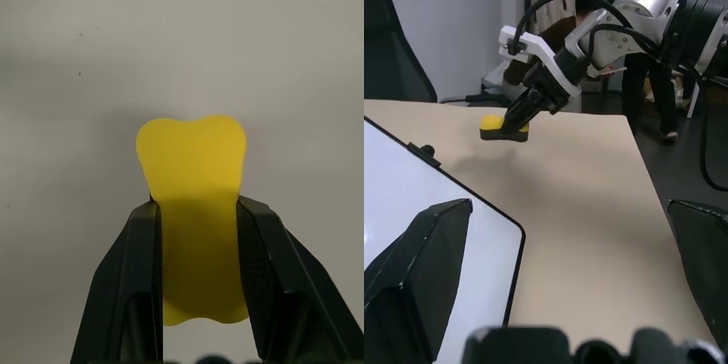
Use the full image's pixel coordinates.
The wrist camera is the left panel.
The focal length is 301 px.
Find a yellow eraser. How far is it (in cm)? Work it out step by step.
Pixel: (194, 219)
Opposite edges: (190, 121), (197, 317)
Span in pixels = sqrt((197 - 190)**2 + (317 - 121)**2) = 196 px
Real span ~ 6.0 cm
Depth = focal length * real span / span in pixels = 301 * 6.0 / 196 = 9.2 cm
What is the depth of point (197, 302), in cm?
8.7
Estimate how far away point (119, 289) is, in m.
0.06
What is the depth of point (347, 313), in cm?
5.9
